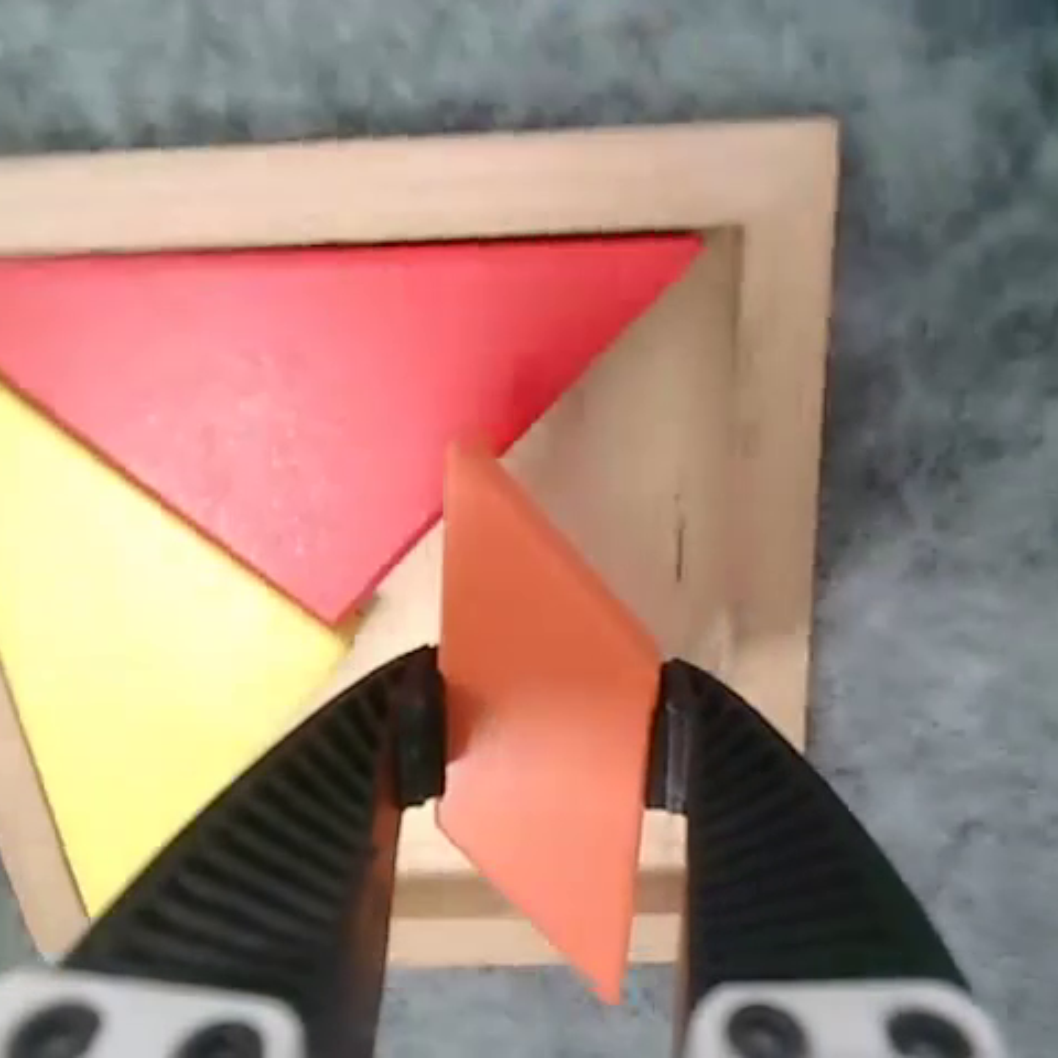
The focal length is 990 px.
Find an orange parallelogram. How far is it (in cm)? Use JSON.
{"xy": [514, 578], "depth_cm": 11.0}
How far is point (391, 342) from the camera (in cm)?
11.9
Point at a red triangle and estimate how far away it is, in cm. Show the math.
Position in the image: (263, 375)
Edges: (289, 249), (302, 606)
Apparent size = √((302 - 289)² + (606 - 249)²) = 357 px
Actual size ≈ 4.6 cm
Depth = focal length · actual size / apparent size = 990 · 4.6 / 357 = 12.8 cm
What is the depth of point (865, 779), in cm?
15.4
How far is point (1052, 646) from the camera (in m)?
0.14
